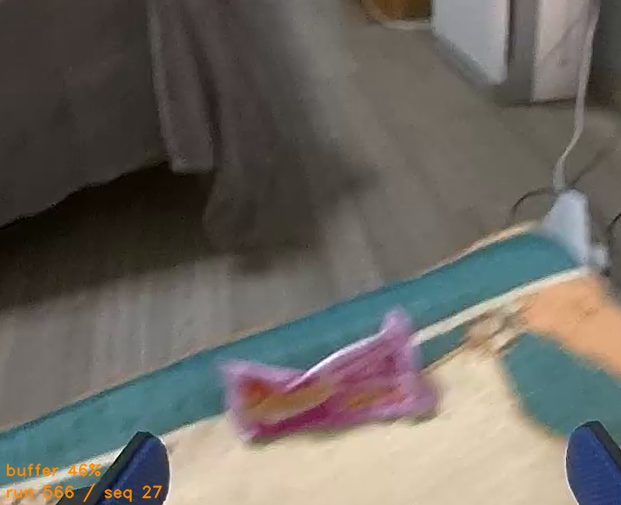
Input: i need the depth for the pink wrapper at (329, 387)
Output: 0.266 metres
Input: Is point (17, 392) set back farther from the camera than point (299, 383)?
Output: yes
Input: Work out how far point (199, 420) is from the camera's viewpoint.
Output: 0.284 metres
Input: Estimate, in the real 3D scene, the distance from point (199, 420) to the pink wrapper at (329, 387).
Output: 0.083 metres
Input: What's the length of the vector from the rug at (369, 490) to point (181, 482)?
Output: 0.107 metres
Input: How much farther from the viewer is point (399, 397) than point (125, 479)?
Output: 0.179 metres
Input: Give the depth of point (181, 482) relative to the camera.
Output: 0.262 metres
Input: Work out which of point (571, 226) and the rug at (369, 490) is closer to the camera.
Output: the rug at (369, 490)
